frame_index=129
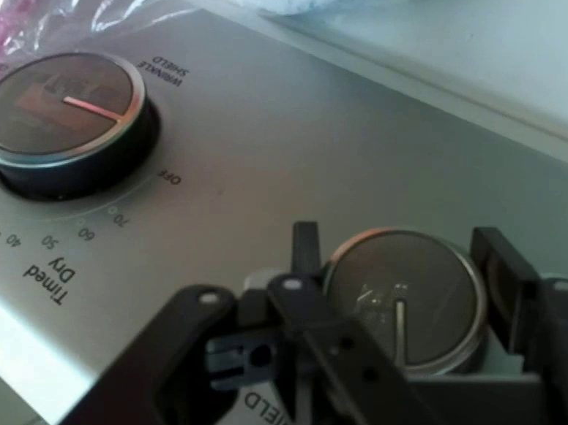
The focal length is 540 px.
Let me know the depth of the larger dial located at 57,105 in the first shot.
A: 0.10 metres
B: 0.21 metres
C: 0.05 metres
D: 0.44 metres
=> B
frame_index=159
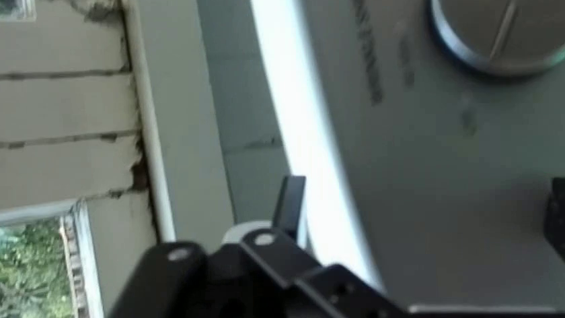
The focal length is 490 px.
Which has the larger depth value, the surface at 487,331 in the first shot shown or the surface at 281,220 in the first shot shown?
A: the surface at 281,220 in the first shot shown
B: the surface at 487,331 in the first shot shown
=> A
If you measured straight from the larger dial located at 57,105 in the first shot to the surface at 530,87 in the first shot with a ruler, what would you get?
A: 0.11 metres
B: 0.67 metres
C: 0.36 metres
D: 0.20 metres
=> D
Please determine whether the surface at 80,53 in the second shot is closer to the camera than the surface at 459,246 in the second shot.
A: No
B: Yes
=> A
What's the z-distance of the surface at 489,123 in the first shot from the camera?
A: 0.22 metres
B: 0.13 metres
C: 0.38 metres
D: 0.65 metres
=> A
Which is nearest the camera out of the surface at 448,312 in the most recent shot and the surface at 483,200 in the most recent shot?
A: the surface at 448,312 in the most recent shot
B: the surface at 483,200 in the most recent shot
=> A
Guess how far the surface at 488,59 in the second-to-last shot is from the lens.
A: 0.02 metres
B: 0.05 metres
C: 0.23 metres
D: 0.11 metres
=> C
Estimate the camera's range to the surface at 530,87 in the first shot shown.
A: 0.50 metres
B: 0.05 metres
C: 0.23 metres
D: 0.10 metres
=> C
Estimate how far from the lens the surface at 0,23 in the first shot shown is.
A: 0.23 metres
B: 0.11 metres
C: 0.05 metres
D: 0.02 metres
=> A
